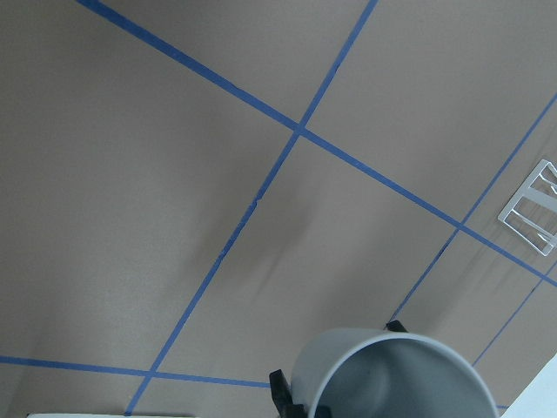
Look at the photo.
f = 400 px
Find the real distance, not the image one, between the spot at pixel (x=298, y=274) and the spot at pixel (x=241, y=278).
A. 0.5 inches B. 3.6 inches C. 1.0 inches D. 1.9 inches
B.
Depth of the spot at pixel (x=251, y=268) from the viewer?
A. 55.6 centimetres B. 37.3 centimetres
A.
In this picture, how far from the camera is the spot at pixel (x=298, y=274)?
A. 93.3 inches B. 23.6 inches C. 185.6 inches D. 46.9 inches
B.
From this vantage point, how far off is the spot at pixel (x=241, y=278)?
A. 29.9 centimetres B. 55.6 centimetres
B.
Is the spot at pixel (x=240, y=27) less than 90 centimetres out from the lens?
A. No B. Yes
B.
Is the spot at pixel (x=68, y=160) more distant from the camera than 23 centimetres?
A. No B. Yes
B.
